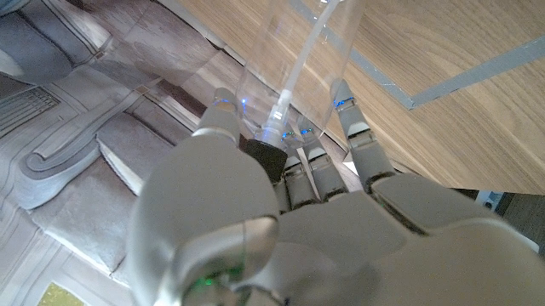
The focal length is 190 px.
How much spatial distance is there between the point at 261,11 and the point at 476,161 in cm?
42.6

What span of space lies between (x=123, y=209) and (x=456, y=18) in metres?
0.56

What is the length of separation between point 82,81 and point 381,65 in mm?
641

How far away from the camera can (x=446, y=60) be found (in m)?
0.22

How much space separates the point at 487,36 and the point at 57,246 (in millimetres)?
696

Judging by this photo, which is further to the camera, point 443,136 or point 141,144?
point 141,144

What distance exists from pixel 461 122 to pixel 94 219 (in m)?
0.64

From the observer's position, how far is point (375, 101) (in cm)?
34.2

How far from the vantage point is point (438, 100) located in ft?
0.85

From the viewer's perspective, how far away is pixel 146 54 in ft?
1.69

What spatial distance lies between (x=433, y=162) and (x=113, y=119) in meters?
0.67

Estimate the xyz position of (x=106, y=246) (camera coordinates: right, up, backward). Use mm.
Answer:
(-324, -162, -379)

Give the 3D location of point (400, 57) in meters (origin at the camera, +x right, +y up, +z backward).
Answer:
(0.171, 0.122, -0.247)

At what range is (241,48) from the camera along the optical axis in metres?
0.51

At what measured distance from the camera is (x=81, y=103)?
422 millimetres

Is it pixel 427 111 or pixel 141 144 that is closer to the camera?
pixel 427 111

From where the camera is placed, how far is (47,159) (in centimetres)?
37.2

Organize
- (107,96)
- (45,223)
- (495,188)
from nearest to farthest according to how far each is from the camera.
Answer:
1. (495,188)
2. (45,223)
3. (107,96)

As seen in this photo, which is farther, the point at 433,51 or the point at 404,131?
the point at 404,131

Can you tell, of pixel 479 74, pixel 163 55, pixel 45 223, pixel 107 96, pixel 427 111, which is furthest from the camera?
pixel 163 55

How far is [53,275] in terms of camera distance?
1.213 ft

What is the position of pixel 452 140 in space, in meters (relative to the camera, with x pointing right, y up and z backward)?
(0.289, 0.026, -0.299)

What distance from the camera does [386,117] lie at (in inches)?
14.08
